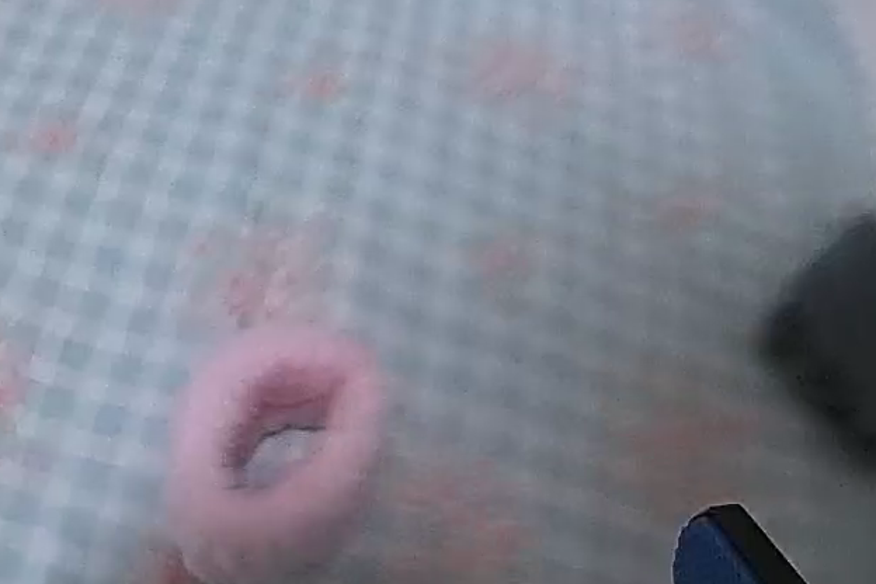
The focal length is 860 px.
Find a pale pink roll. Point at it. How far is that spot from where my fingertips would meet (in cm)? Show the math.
Where the fingertips would meet: pixel (312, 507), depth ≈ 13.1 cm
Pale pink roll: pixel (266, 382), depth ≈ 21.9 cm
Ahead = object depth - fingertip depth = 21.9 - 13.1 = 8.8 cm
Right of the fingertips ≈ -1.2 cm
Down from the fingertips ≈ -0.9 cm
Distance = √(ahead² + right² + down²) = √(8.8² + (-1.2)² + (-0.9)²) = 8.9 cm
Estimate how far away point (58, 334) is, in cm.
27.7
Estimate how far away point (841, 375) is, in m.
0.27
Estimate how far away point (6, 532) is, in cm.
24.1
